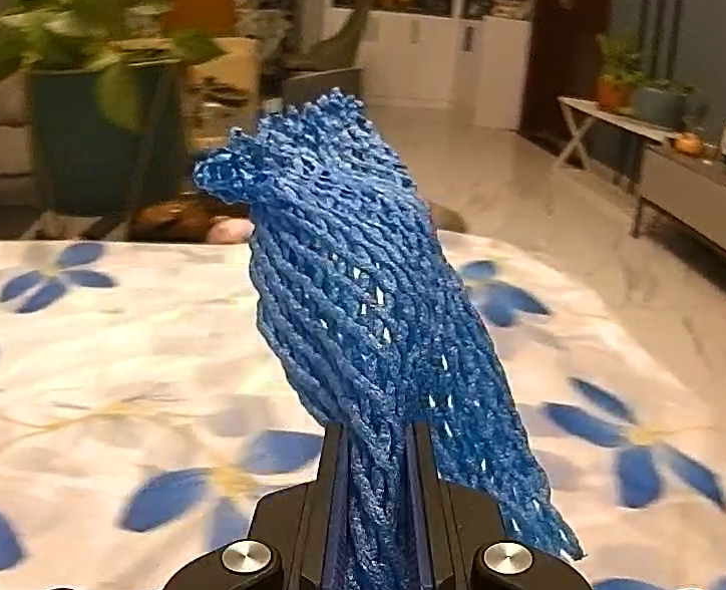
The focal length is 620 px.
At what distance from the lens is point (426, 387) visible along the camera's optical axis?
11.9 cm

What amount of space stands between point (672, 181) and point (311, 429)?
6.891 ft

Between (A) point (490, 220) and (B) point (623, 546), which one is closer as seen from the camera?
(B) point (623, 546)

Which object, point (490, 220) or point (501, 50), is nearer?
point (490, 220)

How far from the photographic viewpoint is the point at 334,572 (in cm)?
7.6

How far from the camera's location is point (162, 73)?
53.2cm

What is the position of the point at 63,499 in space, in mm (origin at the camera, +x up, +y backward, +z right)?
(-91, -239, -134)

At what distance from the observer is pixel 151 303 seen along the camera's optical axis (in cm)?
40.6

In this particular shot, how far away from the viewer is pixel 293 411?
0.975 ft

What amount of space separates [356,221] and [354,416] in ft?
0.167

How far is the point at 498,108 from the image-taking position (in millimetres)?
4282

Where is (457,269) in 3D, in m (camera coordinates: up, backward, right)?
(0.019, -0.440, 0.069)

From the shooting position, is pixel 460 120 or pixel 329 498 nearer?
pixel 329 498

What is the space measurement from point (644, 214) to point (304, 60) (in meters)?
2.183

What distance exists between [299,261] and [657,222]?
2.551 meters

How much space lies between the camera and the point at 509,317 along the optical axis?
0.378 m

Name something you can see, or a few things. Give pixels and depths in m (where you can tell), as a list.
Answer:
- potted plant (75,55): 0.488 m
- blue foam fruit net (366,276)

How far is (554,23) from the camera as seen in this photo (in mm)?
3709
